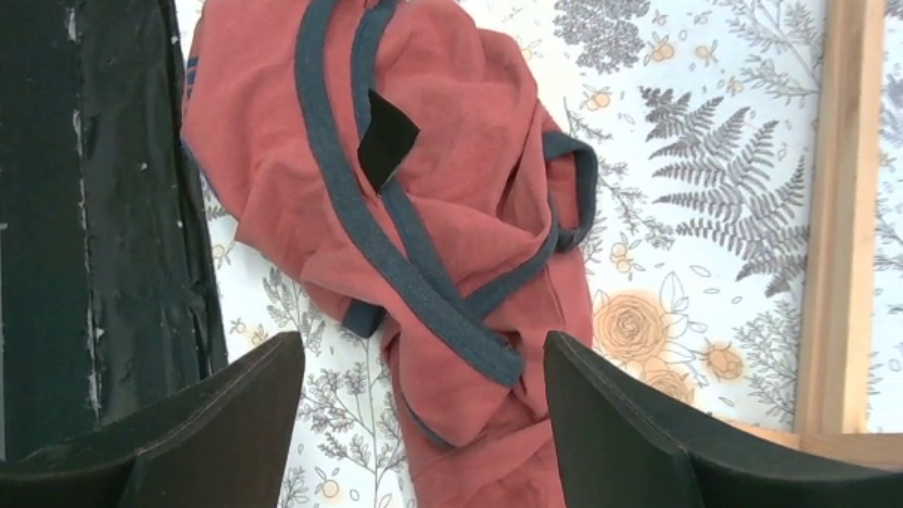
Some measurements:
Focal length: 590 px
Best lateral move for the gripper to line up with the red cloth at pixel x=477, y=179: right.
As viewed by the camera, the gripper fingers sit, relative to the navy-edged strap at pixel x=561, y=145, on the left.
